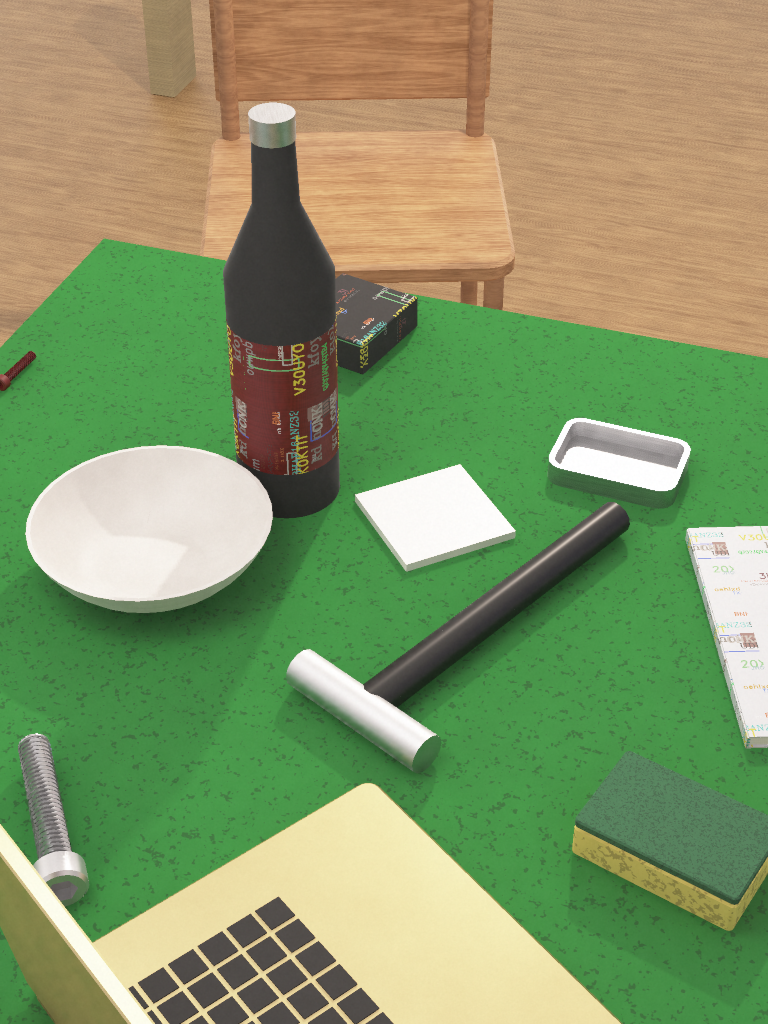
The distance from the camera to the tile at (434, 517) is 1194 mm.
From the viewpoint of this photo, pixel (31, 575) is 1155 mm away.
The tile at (434, 517) and the sponge at (675, 839) are 343 mm apart.
From where the picture was taken, the sponge at (675, 839) is about 933 mm away.
The real-world distance between the bolt at (50, 822) and pixel (724, 470) is approximately 580 mm.
